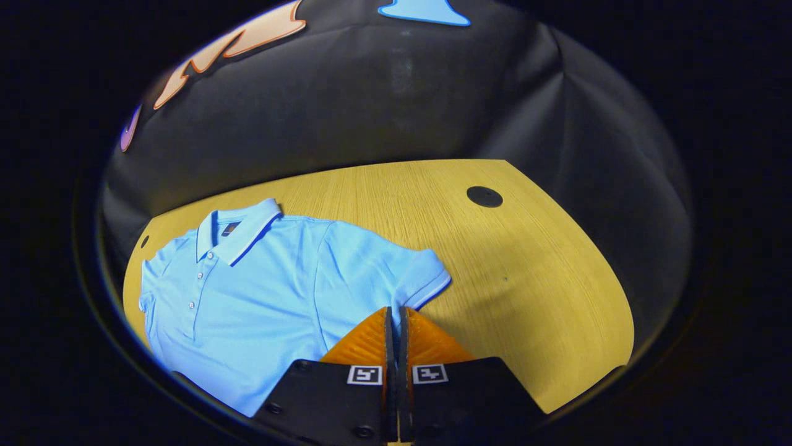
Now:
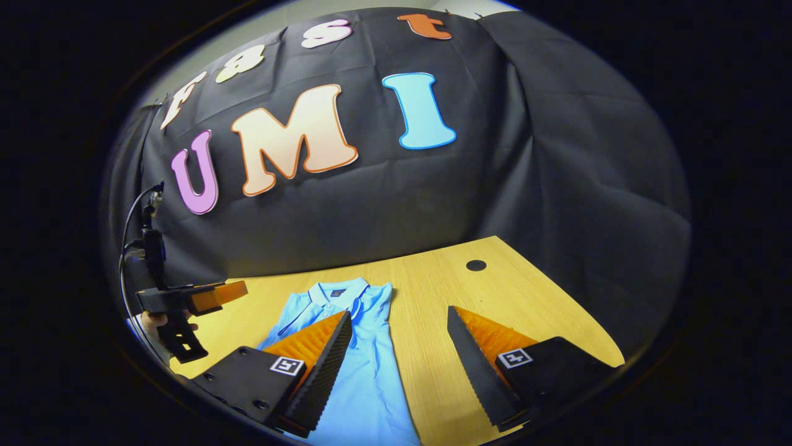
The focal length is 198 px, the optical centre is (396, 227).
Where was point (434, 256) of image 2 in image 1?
[407, 171]
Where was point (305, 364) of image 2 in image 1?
on the gripper
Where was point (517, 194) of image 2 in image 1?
[540, 119]
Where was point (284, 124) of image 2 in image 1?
out of view
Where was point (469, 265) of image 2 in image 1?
[472, 194]
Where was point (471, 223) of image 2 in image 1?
[474, 135]
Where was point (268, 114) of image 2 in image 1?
out of view
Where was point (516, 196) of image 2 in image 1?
[539, 121]
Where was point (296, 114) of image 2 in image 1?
out of view
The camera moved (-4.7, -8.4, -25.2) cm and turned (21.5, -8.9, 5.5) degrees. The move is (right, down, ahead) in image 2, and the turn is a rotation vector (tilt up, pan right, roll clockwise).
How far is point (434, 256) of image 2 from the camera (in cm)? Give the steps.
In image 1: (407, 171)
Lens distortion: too large to triangulate
Depth by eye ≈ 59.5 cm
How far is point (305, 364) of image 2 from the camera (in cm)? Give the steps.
In image 1: it moves with the camera, so can't triangulate
Depth by eye ≈ 6.6 cm
